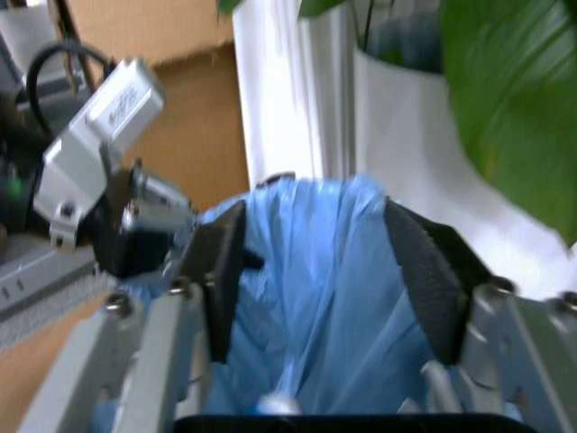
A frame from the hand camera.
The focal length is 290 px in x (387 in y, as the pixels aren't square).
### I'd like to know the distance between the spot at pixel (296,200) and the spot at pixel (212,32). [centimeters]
Around 57.2 cm.

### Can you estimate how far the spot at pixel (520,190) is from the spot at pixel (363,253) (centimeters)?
Estimated: 12.2 cm.

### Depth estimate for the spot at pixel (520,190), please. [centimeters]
About 20.7 cm from the camera.

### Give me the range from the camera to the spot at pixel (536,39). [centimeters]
The depth is 18.9 cm.

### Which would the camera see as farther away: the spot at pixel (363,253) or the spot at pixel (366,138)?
I'd go with the spot at pixel (366,138).

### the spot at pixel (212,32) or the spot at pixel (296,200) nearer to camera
It's the spot at pixel (296,200).

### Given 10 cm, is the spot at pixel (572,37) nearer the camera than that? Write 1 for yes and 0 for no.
0

